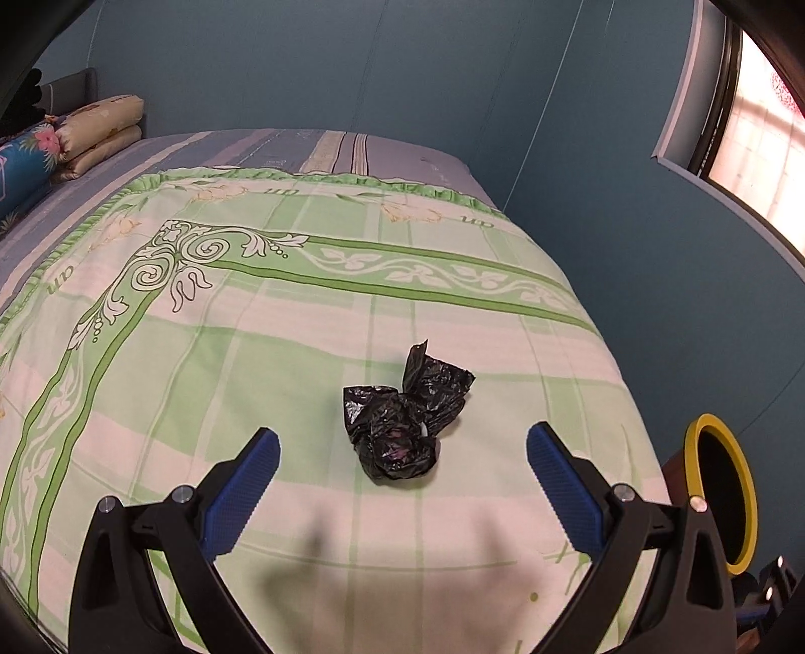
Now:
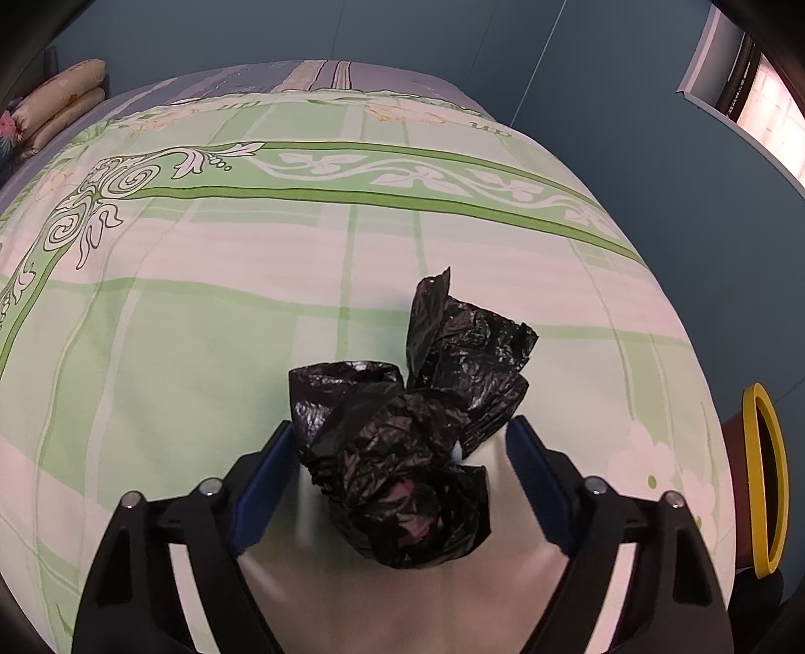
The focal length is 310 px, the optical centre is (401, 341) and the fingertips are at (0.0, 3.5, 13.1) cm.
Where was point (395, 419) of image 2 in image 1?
[394, 405]
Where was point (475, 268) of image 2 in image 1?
[447, 338]
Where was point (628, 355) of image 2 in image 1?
[551, 392]
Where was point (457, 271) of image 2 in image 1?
[433, 341]
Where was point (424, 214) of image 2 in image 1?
[418, 302]
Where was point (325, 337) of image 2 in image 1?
[358, 375]
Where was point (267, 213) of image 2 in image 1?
[318, 297]
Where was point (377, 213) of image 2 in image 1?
[388, 301]
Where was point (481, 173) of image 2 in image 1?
[460, 267]
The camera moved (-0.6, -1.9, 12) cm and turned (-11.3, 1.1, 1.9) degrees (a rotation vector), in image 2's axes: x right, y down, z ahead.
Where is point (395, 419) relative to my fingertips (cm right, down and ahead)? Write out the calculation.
Same point in image 1: (394, 405)
Lens distortion: small
With the camera's turn undone = (394, 405) rotated by (11.3, -1.1, -1.9) degrees = (389, 343)
Parallax in y = 343 - 419 = -76 px
Pixels from centre = 343 - 341 = 2 px
Depth = (focal length * move down - pixels from centre * move ahead) / parallax = (310 * (-1.9) - 2 * 12) / (-76) = (-589 - 24) / (-76) = -613 / (-76) = 8.1 cm
Right of the camera = (x - centre x) * depth / focal length = (395 - 401) * 8.1 / 310 = -0.2 cm
Down from the camera = (y - centre y) * depth / focal length = (419 - 341) * 8.1 / 310 = 2.0 cm
From the fingertips = (right, down, depth) - fingertips = (-0.2, 2.0, 8.1) - (0.0, 3.5, 13.1) = (-0.2, -1.5, -5.0) cm
Would the fingertips close on that exact spot? no
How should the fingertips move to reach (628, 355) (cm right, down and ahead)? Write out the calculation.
Same point in image 1: (551, 392)
Lens distortion: too large to triangulate
Estimated depth ≈ 16.4 cm
Right of the camera ≈ 15.0 cm
Down from the camera ≈ 0.9 cm
From the fingertips = (right, down, depth) - fingertips = (15.0, 0.9, 16.4) - (0.0, 3.5, 13.1) = (15.0, -2.6, 3.3) cm
Would the fingertips close on that exact spot? no
